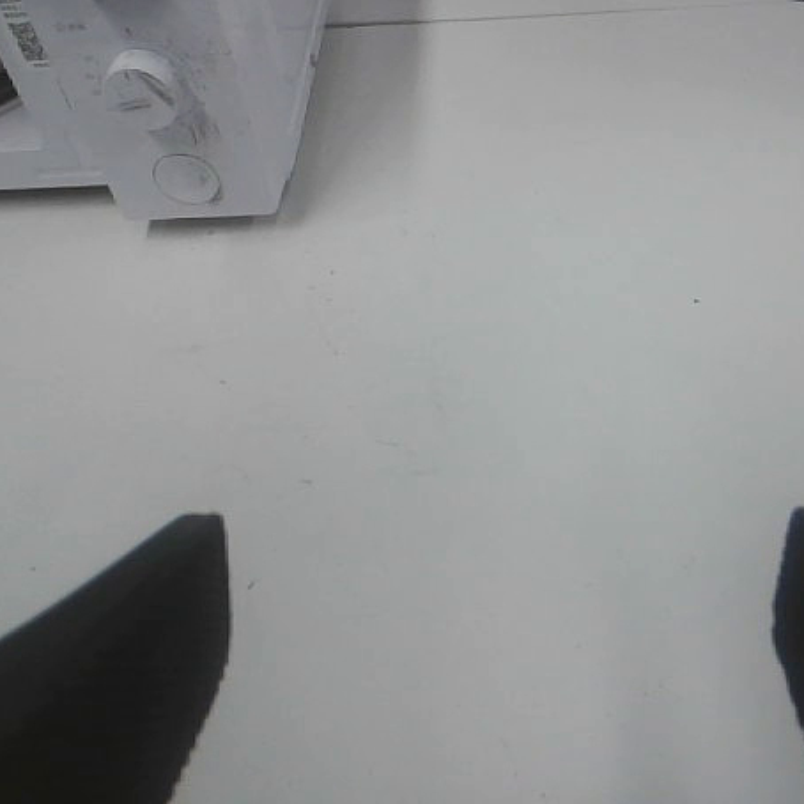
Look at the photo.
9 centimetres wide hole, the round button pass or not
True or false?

True

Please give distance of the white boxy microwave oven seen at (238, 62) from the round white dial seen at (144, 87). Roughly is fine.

It comes to 5 centimetres.

